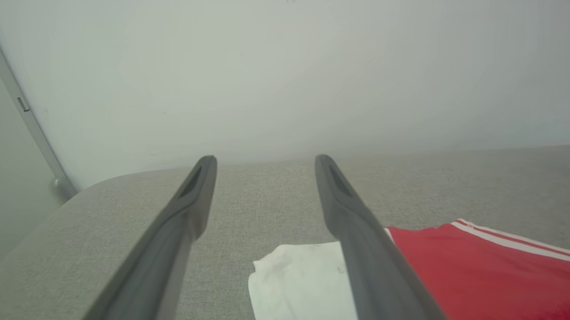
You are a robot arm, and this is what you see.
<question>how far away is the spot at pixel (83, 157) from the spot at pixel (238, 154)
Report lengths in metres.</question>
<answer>Approx. 0.433 metres</answer>
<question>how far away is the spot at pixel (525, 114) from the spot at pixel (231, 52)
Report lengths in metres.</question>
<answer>Approx. 0.694 metres</answer>
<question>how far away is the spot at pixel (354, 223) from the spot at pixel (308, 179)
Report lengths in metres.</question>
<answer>Approx. 0.299 metres</answer>
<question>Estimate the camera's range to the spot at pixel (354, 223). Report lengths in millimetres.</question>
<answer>Approx. 74 millimetres</answer>
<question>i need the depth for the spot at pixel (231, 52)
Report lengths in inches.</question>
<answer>Approx. 20.1 inches</answer>
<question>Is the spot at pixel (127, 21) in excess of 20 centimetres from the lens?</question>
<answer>Yes</answer>
